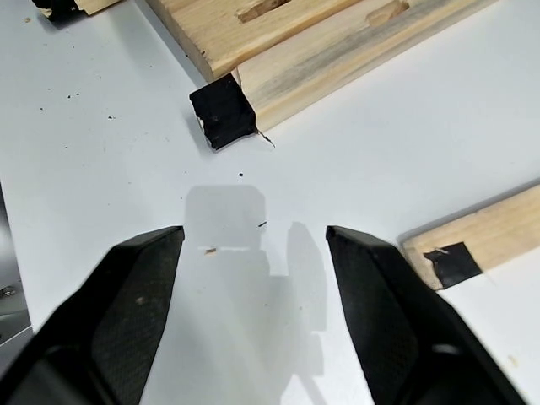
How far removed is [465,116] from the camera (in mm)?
143

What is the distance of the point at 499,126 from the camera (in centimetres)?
13.8

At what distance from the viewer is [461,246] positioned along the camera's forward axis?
11.0cm

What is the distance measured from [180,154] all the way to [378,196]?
0.113 m

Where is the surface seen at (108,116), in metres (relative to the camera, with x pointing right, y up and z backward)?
(-0.101, 0.064, -0.166)

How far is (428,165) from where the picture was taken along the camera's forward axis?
13.6cm

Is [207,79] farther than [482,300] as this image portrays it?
Yes

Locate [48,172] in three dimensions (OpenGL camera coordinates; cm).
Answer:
(-13.3, 2.7, -15.7)

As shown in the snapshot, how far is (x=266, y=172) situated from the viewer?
0.467ft

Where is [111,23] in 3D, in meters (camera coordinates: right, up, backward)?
(-0.117, 0.148, -0.194)

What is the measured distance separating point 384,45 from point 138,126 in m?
0.155

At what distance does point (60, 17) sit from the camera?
20.2 centimetres

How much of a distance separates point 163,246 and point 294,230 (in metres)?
0.068

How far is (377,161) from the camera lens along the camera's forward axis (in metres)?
0.140

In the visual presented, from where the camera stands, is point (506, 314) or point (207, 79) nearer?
point (506, 314)

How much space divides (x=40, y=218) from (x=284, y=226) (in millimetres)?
142

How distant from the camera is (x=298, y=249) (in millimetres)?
128

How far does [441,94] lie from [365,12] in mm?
65

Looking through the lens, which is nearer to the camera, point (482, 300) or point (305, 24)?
point (482, 300)

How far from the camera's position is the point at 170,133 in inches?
6.17

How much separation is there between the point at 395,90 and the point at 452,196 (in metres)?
0.071
